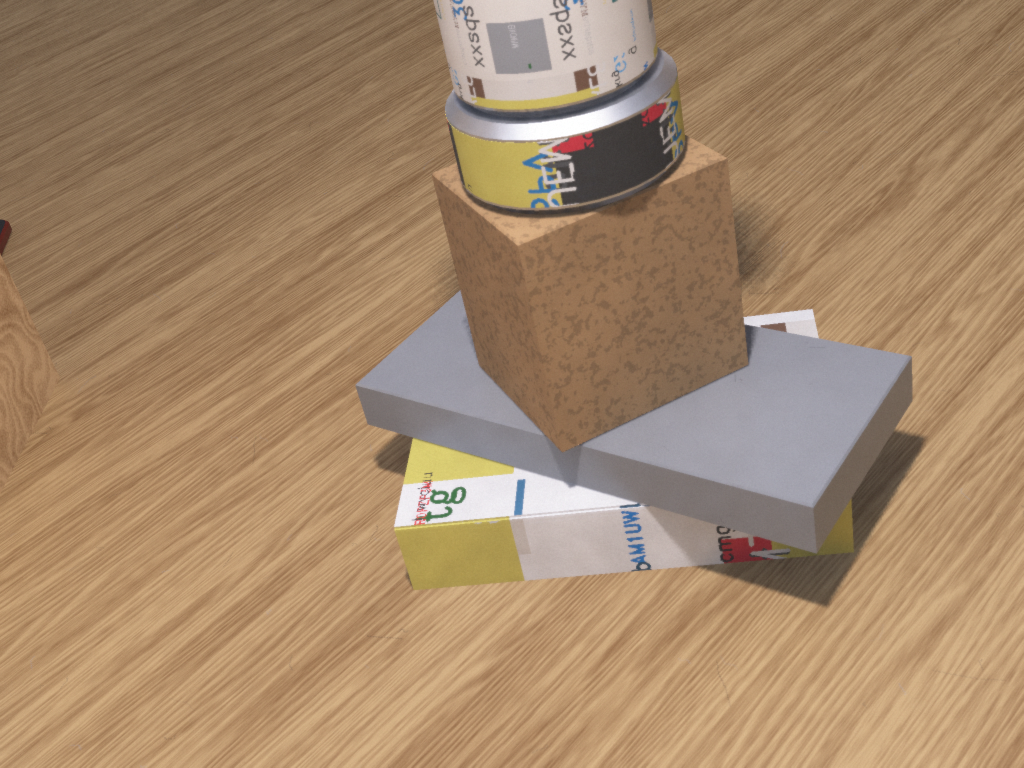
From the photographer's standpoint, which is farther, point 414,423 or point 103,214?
point 103,214

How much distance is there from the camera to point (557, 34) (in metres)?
0.416

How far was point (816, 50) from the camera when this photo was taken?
89.9 cm

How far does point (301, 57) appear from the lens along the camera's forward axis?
3.570ft

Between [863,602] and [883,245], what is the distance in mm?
259

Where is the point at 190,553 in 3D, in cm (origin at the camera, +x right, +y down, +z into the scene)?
(-14.5, 7.7, 58.2)

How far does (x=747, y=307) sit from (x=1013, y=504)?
188mm

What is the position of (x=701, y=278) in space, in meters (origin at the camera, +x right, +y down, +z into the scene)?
(0.072, -0.040, 0.485)

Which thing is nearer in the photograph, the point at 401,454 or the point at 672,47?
the point at 401,454

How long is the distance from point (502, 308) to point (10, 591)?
0.273m

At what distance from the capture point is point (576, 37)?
418mm

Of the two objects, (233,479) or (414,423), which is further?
(233,479)

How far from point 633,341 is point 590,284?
1.34 inches

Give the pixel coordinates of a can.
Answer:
(571, 148)

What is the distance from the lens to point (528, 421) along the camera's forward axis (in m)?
0.516

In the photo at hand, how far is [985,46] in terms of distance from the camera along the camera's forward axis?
853 mm

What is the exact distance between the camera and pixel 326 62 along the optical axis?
106.7cm

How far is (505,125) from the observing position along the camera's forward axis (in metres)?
0.438
